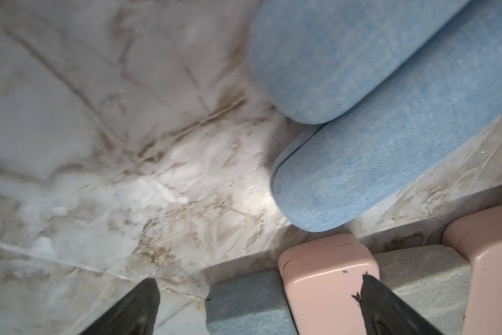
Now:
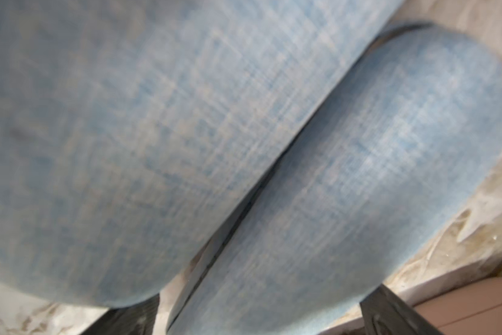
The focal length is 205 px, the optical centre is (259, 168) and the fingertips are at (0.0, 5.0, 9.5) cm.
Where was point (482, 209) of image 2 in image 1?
out of view
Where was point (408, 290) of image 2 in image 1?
[457, 200]
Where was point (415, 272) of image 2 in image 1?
[469, 180]
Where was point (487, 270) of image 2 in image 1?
out of view
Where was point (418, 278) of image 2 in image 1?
[469, 187]
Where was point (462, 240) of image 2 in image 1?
out of view
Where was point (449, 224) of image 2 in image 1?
out of view
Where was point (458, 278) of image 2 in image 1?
[494, 197]
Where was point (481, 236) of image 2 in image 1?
out of view
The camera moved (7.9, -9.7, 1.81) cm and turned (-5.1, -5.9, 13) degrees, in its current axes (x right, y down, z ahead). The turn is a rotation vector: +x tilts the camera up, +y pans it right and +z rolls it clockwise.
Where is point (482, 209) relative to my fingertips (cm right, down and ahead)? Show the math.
In image 1: out of view, so can't triangulate
Depth: about 9.6 cm
Right of the camera = (x - centre x) * depth / focal length = (482 - 259) * 9.6 / 205 = 10.4 cm
Down from the camera = (y - centre y) * depth / focal length = (209 - 168) * 9.6 / 205 = 1.9 cm
From the fingertips = (right, down, depth) - fingertips = (10.4, 1.9, 9.6) - (0.0, 5.0, 9.5) = (10.4, -3.1, 0.1) cm
Between the fingers? no
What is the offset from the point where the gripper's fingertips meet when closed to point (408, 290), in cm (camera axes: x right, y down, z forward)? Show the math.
In image 1: (457, 200)
Lens distortion: small
With the camera's turn undone = (457, 200) rotated by (5.1, 5.9, -13) degrees = (503, 131)
Disparity in y = 131 - 290 = -159 px
Pixels from centre = 131 - 168 = -37 px
Depth = (focal length * move down - pixels from centre * move ahead) / disparity = (205 * (-9.7) - (-37) * 1.81) / (-159) = (-1988.5 - (-66.97)) / (-159) = -1921.53 / (-159) = 12.1 cm
Right of the camera: about 8.9 cm
Down from the camera: about 6.7 cm
From the fingertips = (right, down, depth) - fingertips = (8.9, 6.7, 12.1) - (0.0, 5.0, 9.5) = (8.9, 1.7, 2.6) cm
Between the fingers? no
